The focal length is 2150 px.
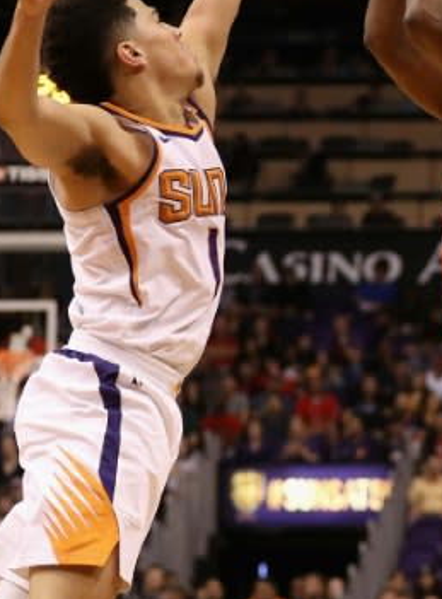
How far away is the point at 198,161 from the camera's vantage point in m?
5.27

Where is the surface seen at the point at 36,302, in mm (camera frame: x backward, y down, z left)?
(-17393, 28, 1487)

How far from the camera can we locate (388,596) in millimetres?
16353

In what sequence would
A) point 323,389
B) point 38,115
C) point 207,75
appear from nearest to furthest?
point 38,115 → point 207,75 → point 323,389

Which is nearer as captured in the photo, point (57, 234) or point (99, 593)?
point (99, 593)

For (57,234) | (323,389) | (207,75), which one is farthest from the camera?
(323,389)

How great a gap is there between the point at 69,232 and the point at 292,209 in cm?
1986

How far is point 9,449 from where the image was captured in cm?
1931

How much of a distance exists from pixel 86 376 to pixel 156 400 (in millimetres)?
178

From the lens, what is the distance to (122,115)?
205 inches

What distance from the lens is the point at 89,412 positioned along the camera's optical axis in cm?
503

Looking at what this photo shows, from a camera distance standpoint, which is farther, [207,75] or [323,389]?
[323,389]

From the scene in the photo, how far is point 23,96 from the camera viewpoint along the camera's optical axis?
15.4ft

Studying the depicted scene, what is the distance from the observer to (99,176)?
506cm

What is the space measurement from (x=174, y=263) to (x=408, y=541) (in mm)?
13334

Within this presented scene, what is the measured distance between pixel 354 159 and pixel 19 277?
897cm

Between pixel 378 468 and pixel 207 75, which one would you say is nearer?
pixel 207 75

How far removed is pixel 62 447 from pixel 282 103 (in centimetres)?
2205

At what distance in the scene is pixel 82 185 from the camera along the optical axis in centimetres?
506

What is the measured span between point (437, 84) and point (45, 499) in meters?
1.79

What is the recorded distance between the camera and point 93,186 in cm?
507

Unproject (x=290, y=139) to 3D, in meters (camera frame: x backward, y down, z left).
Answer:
(-26.01, -1.93, -0.84)

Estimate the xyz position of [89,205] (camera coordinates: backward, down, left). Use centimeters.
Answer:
(-511, -22, 31)
